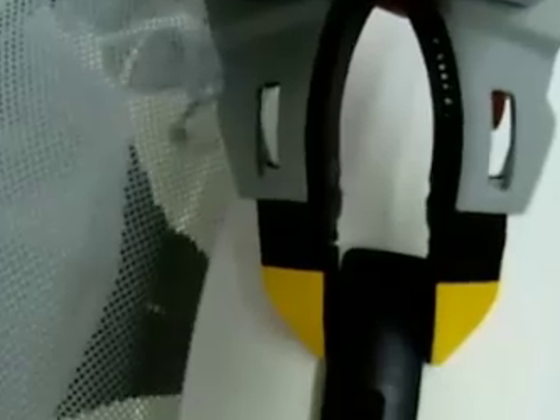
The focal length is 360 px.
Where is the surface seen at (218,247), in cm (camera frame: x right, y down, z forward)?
(-3.0, 1.7, 17.3)

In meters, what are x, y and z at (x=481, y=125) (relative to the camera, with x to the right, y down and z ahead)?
(0.050, -0.024, 0.080)

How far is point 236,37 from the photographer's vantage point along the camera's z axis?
0.291ft

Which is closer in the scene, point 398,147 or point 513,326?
point 513,326

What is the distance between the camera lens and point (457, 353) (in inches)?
5.04

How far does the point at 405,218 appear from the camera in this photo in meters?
0.160

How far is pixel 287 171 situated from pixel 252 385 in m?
0.094

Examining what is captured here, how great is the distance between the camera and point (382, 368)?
122 mm

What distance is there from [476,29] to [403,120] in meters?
0.117

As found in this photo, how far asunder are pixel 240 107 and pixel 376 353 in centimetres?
10.1

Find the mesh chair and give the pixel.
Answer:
[0, 277]

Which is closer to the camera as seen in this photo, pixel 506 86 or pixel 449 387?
pixel 506 86

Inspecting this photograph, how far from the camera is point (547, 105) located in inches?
2.79

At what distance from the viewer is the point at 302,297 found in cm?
12.0

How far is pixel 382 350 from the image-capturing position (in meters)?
0.125

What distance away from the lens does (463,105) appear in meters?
0.080

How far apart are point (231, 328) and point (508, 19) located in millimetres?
153

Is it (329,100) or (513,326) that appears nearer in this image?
(329,100)
